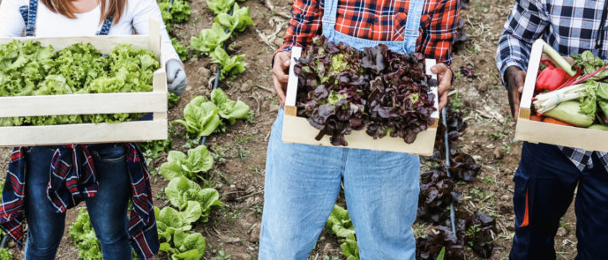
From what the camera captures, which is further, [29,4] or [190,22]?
[190,22]

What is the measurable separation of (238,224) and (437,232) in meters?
1.10

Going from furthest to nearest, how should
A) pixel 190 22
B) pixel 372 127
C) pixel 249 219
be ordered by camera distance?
pixel 190 22 → pixel 249 219 → pixel 372 127

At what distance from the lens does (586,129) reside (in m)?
3.20

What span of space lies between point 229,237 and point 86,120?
1.63 meters

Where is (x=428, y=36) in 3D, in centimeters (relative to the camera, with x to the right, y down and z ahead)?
(50, -38, 344)

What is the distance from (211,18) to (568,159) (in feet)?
11.4

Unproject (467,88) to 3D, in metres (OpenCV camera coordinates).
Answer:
(1.11, -0.29, 5.94)

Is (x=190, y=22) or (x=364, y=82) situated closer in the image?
(x=364, y=82)

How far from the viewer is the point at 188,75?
19.3 feet

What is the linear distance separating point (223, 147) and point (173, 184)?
2.15ft

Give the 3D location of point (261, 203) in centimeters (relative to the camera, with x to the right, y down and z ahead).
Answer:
(-25, 43, 503)

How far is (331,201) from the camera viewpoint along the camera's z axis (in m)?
3.64

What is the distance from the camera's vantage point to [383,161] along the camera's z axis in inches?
136

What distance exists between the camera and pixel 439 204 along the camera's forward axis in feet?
16.0

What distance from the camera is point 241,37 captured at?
20.6 feet

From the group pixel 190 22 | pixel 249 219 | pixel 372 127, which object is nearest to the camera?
pixel 372 127

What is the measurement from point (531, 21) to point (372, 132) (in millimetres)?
981

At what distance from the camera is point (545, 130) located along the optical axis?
3240 millimetres

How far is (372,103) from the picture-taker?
10.3ft

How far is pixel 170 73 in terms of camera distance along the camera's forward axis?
3326 millimetres

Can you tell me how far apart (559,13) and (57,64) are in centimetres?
204
